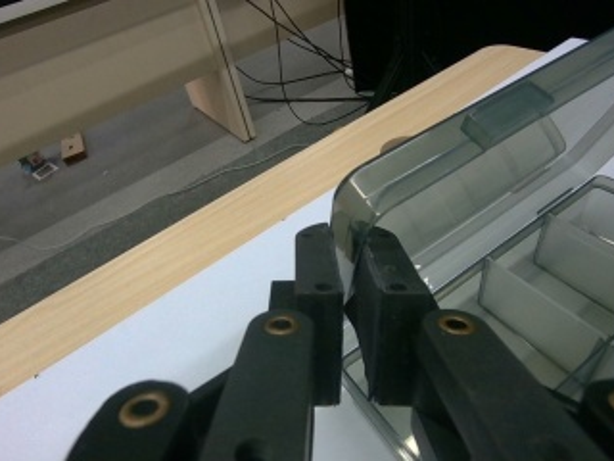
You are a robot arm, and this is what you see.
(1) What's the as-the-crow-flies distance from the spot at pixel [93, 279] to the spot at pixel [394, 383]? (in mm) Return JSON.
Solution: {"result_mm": 345}
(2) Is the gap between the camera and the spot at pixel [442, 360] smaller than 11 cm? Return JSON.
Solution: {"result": true}
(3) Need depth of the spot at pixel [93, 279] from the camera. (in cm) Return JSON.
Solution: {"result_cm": 36.0}
